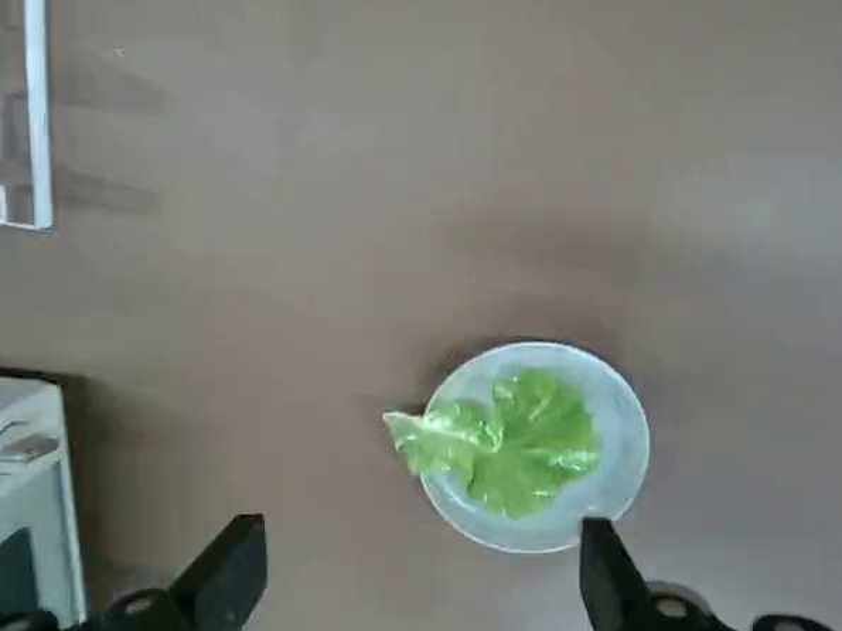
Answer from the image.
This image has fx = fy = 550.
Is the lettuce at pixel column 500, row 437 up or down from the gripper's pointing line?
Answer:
down
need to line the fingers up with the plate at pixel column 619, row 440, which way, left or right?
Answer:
right
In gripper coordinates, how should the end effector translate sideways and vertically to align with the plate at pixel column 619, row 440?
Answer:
right by 13.5 cm / down by 6.0 cm
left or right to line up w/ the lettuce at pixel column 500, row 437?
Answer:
right
